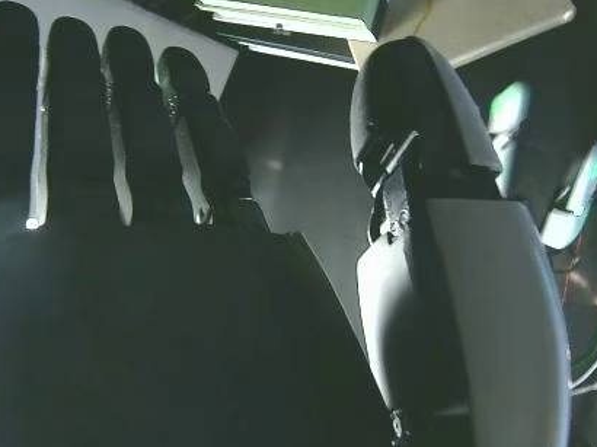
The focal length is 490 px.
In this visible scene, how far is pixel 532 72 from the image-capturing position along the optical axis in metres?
0.904

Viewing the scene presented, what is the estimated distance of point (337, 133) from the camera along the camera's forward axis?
91.3 cm

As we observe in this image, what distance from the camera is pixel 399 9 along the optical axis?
1.515 ft

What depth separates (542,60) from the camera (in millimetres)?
904

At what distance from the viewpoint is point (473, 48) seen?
44.2 cm
